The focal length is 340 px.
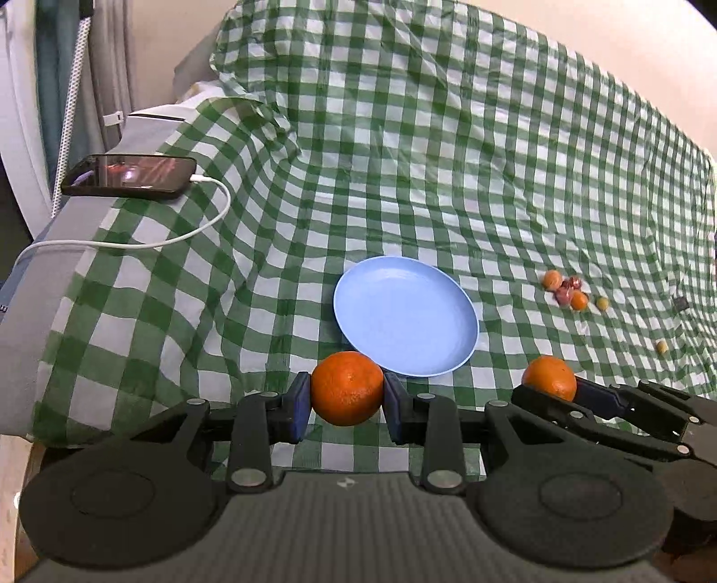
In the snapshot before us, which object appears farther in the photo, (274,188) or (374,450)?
(274,188)

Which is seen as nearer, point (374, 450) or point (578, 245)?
point (374, 450)

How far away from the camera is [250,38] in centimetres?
50.2

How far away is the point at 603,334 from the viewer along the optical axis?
49.3cm

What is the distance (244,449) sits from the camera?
7.0cm

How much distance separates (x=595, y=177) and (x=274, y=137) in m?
0.785

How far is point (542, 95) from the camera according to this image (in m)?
0.568

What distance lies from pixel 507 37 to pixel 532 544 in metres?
0.837

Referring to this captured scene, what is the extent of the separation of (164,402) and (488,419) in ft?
0.716

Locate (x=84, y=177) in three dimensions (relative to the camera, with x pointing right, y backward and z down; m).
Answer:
(-0.302, -0.271, -0.138)

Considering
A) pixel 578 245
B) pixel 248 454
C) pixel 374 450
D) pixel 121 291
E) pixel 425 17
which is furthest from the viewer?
pixel 578 245

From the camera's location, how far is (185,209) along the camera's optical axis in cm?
32.4

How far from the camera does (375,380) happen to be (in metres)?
0.139

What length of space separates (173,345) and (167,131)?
32.1cm

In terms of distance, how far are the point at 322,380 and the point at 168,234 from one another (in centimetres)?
24.9

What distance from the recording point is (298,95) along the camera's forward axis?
573mm

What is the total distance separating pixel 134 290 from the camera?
234 millimetres

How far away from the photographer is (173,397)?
0.224 meters

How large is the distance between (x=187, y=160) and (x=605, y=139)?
0.940 m

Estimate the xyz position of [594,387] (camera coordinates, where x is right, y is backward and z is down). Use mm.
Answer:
(152, -160, 55)

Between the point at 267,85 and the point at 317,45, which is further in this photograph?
the point at 267,85

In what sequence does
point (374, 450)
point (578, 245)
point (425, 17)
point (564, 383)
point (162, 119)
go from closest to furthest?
point (564, 383)
point (374, 450)
point (162, 119)
point (425, 17)
point (578, 245)

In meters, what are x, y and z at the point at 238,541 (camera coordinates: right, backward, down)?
(-0.018, -0.041, 0.039)
